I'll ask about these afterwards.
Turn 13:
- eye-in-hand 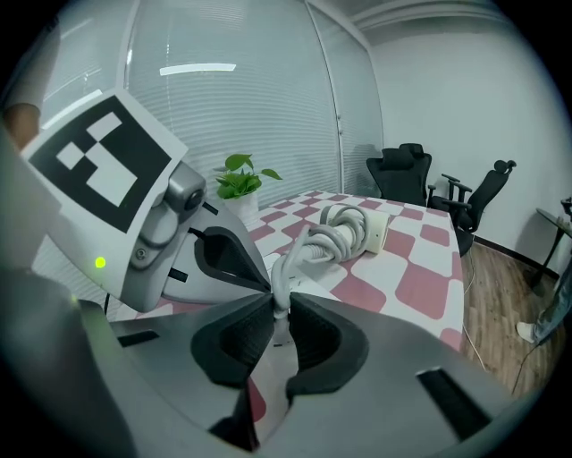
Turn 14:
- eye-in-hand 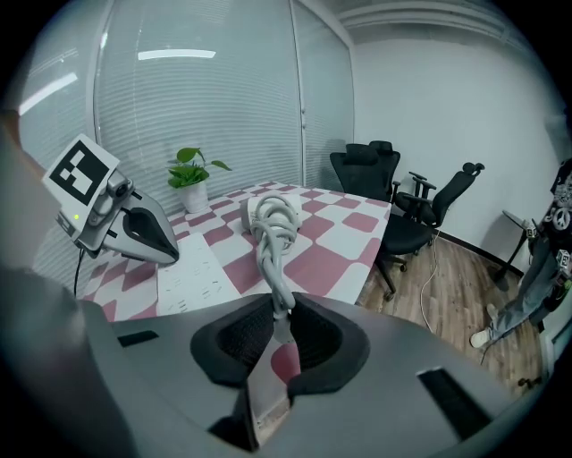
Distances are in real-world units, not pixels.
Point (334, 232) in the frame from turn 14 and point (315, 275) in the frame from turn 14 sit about 11.7 centimeters from each other.
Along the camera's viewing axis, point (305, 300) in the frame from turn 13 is 8.6 centimeters out.
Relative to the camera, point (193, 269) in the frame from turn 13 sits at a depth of 8.1 centimeters.
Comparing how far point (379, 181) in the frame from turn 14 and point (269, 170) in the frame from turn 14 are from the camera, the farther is point (379, 181) in the frame from turn 14.
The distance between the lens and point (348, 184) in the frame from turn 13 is 99.9 centimeters.
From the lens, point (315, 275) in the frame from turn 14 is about 17.6 centimeters away.
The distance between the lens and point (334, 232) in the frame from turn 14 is 26.2 centimeters.
